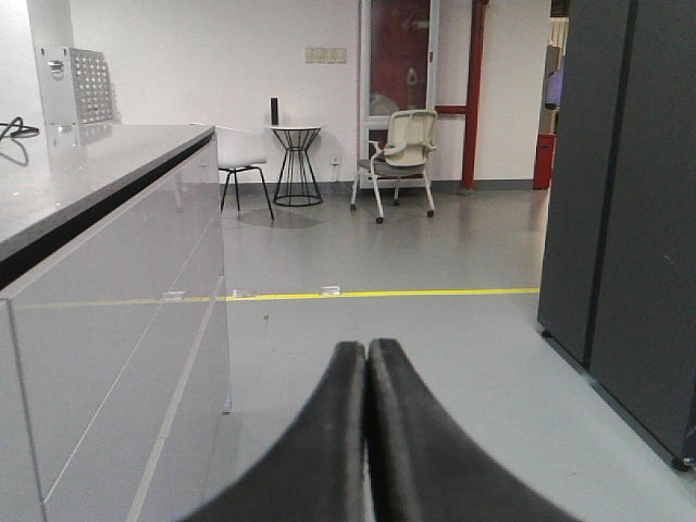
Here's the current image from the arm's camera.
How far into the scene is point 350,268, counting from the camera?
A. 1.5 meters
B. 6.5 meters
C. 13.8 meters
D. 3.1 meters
D
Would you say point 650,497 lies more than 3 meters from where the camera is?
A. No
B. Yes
A
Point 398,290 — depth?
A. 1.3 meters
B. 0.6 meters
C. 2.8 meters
C
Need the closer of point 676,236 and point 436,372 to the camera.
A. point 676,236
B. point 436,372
A
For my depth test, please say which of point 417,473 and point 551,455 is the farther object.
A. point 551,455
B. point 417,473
A
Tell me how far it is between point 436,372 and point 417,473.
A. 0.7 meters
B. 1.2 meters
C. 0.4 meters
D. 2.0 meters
D
